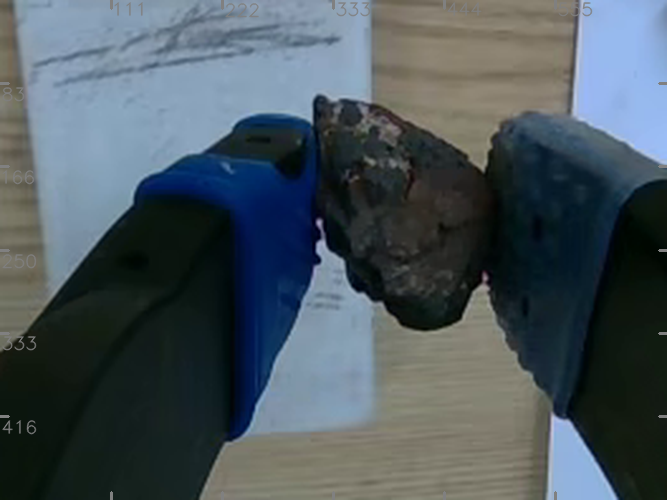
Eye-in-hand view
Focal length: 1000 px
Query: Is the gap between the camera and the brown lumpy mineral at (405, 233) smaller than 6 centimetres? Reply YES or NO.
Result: NO.
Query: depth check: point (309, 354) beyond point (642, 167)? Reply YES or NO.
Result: YES.
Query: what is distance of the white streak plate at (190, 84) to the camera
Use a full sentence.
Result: The white streak plate at (190, 84) is at a depth of 17.4 centimetres.
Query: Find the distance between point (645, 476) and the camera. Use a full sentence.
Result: In camera coordinates, point (645, 476) has a depth of 11.3 centimetres.
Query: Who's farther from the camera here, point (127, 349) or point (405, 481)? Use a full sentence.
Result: Ranking point (127, 349) and point (405, 481) by depth, the farther comes out as point (405, 481).
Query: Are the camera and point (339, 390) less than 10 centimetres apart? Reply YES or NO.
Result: NO.
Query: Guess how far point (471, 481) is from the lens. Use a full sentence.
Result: Relative to the camera, point (471, 481) sits at a depth of 22.8 centimetres.
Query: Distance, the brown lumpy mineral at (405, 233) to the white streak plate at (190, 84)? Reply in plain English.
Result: Straight-line distance, the brown lumpy mineral at (405, 233) to the white streak plate at (190, 84): 6.2 centimetres.
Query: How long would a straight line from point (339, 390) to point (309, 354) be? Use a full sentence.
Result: The estimated distance from point (309, 354) to point (339, 390) is 1.0 centimetres.
